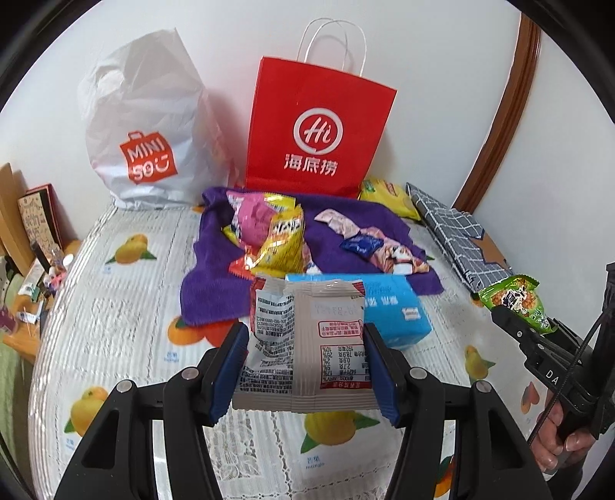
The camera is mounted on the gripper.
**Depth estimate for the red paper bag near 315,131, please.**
Approximately 34.7 centimetres

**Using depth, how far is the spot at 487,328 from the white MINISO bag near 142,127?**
Approximately 64.5 centimetres

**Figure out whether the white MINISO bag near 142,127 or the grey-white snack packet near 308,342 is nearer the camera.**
The grey-white snack packet

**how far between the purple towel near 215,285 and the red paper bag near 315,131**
Approximately 29.2 centimetres

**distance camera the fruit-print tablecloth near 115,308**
Approximately 21.6 centimetres

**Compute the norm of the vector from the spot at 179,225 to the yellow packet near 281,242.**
Approximately 19.8 centimetres

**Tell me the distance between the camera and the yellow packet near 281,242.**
Approximately 25.8 centimetres

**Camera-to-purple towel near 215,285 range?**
Approximately 23.7 centimetres

